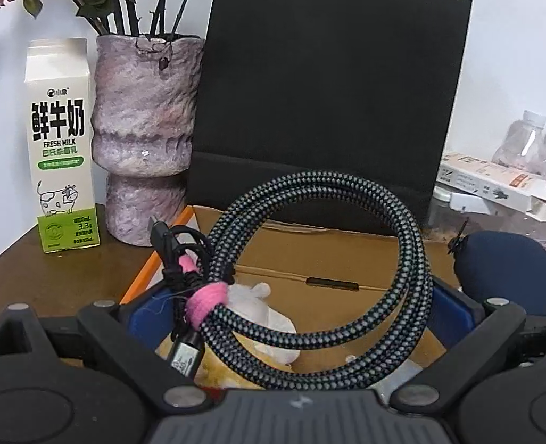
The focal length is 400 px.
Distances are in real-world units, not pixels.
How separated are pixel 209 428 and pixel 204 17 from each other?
49.4 centimetres

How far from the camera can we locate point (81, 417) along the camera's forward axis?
0.053 m

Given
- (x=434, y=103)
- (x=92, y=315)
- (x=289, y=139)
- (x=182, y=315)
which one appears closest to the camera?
(x=92, y=315)

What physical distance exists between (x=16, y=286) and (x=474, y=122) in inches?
22.94

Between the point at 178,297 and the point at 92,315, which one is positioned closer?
the point at 92,315

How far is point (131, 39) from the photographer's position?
0.340m

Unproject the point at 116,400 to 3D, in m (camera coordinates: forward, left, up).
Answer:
(0.059, 0.027, -0.031)

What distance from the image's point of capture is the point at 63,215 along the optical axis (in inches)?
15.87

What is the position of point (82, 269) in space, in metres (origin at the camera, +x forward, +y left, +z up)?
(0.402, 0.211, -0.055)

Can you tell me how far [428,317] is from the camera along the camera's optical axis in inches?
5.07

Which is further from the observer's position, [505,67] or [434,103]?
[505,67]

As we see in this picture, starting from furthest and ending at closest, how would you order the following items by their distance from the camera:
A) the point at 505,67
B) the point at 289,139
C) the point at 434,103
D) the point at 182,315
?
the point at 505,67 > the point at 289,139 > the point at 434,103 > the point at 182,315

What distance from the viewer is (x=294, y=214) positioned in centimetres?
41.5

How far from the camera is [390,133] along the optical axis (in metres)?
0.369

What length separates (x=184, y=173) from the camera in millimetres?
451

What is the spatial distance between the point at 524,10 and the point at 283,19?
0.333 metres

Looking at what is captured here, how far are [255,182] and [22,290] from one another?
27.4 cm

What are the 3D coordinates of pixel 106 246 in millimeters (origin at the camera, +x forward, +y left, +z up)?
(446, 200, -32)

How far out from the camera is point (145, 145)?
15.46 inches

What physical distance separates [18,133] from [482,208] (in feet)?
2.208

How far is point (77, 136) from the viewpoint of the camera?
0.377 m

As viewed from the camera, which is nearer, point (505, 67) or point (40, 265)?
point (40, 265)

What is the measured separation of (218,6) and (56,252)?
32.5 cm
